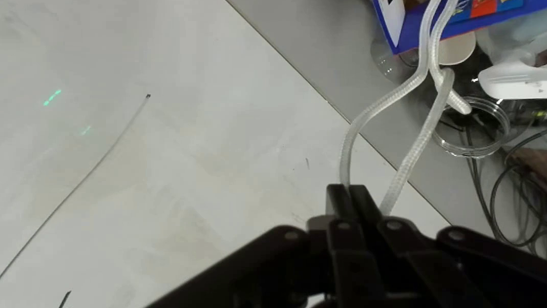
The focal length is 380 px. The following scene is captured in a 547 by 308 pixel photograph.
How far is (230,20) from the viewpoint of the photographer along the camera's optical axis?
560 millimetres

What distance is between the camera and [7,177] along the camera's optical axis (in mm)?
361

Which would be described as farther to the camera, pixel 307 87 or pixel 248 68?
pixel 307 87

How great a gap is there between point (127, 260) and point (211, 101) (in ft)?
0.733

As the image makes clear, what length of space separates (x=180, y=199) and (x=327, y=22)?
16.90 inches

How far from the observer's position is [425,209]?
2.302 feet

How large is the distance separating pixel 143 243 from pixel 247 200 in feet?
0.460

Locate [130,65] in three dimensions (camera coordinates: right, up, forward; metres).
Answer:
(-0.172, 0.106, 0.456)

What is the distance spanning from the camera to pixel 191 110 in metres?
0.483

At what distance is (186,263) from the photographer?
16.85 inches

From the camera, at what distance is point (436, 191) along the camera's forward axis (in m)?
0.732

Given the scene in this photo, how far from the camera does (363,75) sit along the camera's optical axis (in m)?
0.696

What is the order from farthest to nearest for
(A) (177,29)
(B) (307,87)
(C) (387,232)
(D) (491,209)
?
(D) (491,209)
(B) (307,87)
(A) (177,29)
(C) (387,232)

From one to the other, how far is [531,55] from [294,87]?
1.039 ft

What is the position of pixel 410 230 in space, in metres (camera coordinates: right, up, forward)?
(0.046, -0.026, 0.126)

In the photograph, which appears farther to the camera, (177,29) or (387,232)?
(177,29)

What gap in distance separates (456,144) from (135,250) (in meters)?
0.582

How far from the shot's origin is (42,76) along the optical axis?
0.401 metres

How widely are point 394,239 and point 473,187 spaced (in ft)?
2.599

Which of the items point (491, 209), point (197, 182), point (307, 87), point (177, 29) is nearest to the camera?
point (197, 182)

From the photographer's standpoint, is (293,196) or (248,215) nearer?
(248,215)

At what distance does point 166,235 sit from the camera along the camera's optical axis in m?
0.424

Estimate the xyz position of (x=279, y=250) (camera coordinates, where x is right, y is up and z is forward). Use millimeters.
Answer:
(2, -29, 111)
